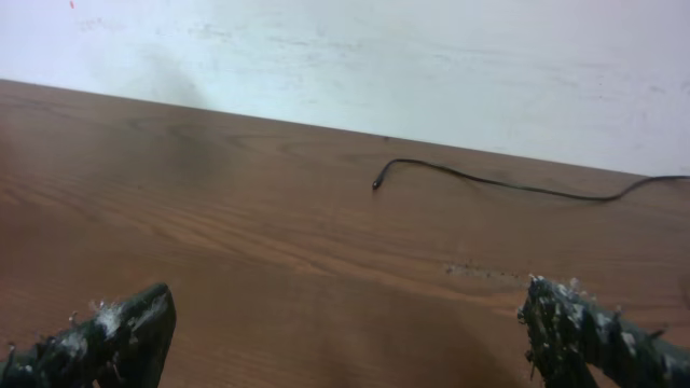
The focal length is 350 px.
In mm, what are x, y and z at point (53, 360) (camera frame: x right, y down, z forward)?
(-50, 29, 60)

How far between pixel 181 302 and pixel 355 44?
1.467 feet

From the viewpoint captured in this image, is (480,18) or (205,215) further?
(480,18)

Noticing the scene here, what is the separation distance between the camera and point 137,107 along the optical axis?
26.43 inches

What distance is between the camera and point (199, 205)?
1.362 feet

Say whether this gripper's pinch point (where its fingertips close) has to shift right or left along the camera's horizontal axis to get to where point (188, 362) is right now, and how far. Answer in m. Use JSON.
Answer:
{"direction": "left", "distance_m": 0.111}

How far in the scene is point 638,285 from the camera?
0.343 meters

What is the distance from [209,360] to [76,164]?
1.271 ft

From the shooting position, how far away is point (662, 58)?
470 mm

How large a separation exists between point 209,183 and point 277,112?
24.1 centimetres

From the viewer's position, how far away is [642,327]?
300 mm

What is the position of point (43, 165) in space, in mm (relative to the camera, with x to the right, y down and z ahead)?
(-406, -37, 472)

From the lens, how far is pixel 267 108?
0.646 m

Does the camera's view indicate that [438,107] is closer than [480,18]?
No

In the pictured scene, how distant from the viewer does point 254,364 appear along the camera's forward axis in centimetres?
25.4

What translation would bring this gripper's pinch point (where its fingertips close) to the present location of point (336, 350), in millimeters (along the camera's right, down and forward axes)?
(-3, 86, 172)

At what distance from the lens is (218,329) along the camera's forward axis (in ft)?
0.910

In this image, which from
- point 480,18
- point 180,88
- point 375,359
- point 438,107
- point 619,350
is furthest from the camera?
point 180,88

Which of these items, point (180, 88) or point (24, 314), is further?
point (180, 88)

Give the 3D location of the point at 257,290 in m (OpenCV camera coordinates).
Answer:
(-0.075, 0.088, 0.312)

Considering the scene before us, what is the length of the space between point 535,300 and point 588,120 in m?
0.563

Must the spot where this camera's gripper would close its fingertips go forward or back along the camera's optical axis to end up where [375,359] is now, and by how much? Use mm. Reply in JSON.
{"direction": "forward", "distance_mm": 167}

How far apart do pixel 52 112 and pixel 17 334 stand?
0.525 meters

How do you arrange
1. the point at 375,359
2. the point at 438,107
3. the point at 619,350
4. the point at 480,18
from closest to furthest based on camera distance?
1. the point at 619,350
2. the point at 375,359
3. the point at 480,18
4. the point at 438,107

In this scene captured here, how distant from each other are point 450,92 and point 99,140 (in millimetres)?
558

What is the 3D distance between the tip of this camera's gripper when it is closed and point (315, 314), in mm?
212

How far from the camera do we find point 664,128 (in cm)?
51.0
